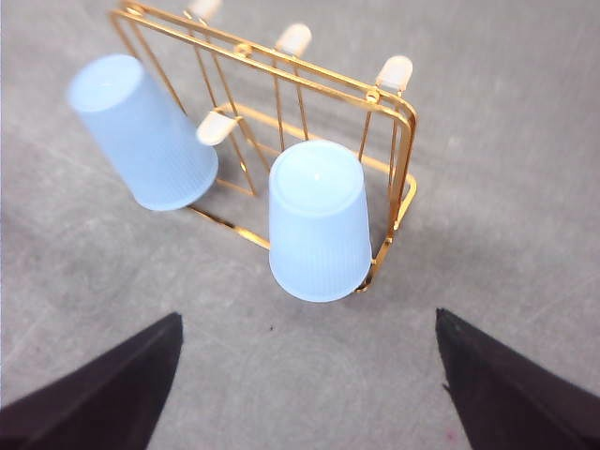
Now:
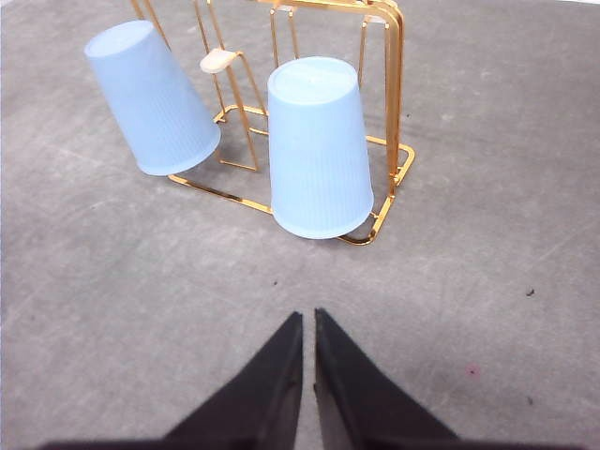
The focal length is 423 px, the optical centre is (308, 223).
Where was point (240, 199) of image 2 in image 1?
[237, 228]
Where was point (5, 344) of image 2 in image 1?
[14, 376]
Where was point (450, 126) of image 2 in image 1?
[456, 153]
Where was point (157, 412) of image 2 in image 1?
out of view
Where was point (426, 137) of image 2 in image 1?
[430, 165]
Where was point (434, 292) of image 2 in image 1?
[423, 350]
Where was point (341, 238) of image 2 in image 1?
hidden
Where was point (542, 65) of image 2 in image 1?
[562, 79]
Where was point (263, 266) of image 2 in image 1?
[260, 309]
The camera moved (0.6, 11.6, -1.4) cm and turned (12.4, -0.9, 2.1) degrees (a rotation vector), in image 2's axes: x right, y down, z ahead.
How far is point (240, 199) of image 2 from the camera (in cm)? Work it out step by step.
In image 1: (237, 228)
Lens distortion: small
Corrected for the turn = (237, 228) rotated by (-12.4, 0.9, -2.1) degrees = (244, 324)
Disparity in y = 324 - 199 = 125 px
Pixels from centre = 324 - 223 = 101 px
Depth = (focal length * move down - pixels from centre * move ahead) / disparity = (423 * 11.6 - 101 * (-1.4)) / 125 = (4906.8 - (-141.4)) / 125 = 5048.2 / 125 = 40.4 cm
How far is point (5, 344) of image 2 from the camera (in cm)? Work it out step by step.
In image 1: (14, 376)
Lens distortion: small
Corrected for the turn = (14, 376) rotated by (-12.4, 0.9, -2.1) degrees = (-1, 500)
Disparity in y = 500 - 344 = 156 px
Pixels from centre = 500 - 223 = 277 px
Depth = (focal length * move down - pixels from centre * move ahead) / disparity = (423 * 11.6 - 277 * (-1.4)) / 156 = (4906.8 - (-387.8)) / 156 = 5294.6 / 156 = 33.9 cm
